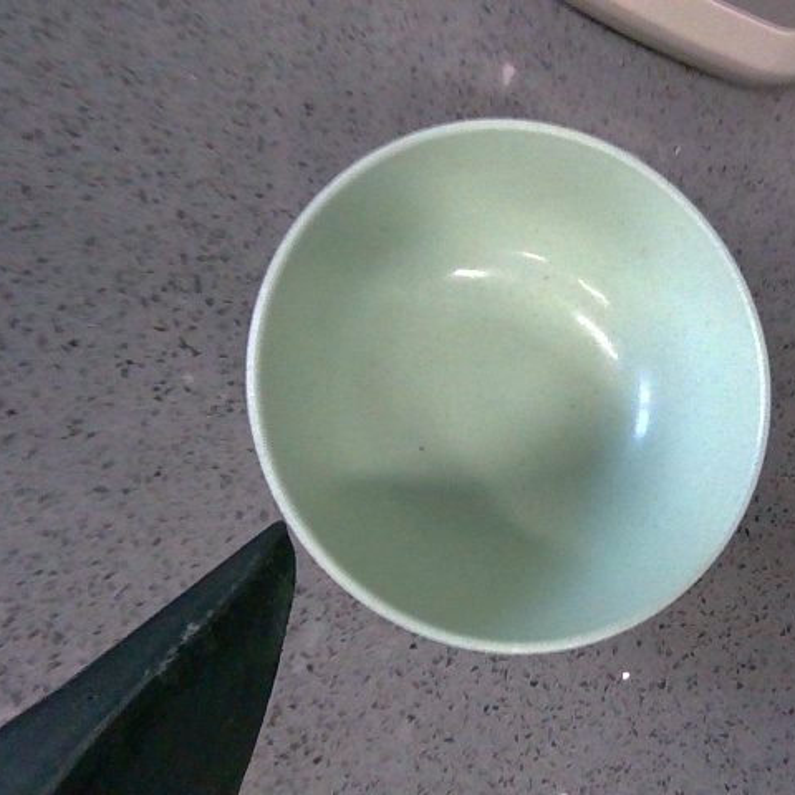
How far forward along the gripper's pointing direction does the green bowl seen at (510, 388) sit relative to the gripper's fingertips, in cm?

10.3 cm.

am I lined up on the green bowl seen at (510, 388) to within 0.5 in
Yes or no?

No.

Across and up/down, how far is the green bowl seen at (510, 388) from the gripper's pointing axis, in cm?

0.5 cm to the left / 2.8 cm down.

